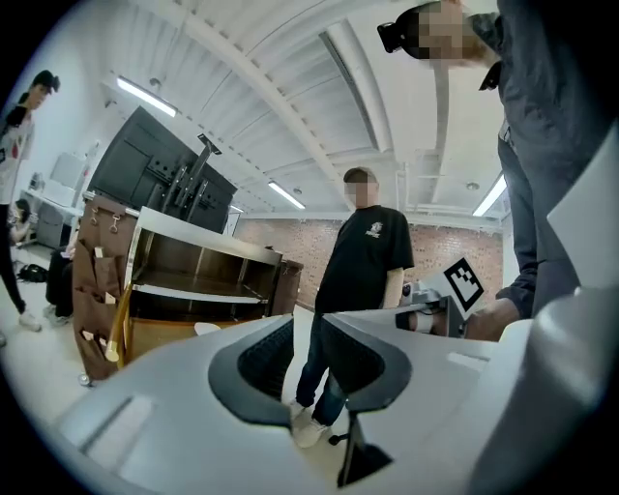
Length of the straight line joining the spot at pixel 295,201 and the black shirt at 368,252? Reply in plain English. Measured point to point, the spot at pixel 295,201 and the black shirt at 368,252 are 3.30 meters apart.
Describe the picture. A fisheye view past gripper jaws shows people standing in a bright room with a cart, a large screen seen from behind and a brick wall at the back.
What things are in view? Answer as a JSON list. ["people", "gripper jaws", "large screen seen from behind", "cart with shelves", "brown hanging organizer with pockets", "black and white square marker", "ceiling lights", "brick wall"]
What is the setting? An indoor room with a brick wall
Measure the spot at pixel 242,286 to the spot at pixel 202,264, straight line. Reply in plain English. The real-world distance between the spot at pixel 242,286 and the spot at pixel 202,264 is approximately 0.34 meters.
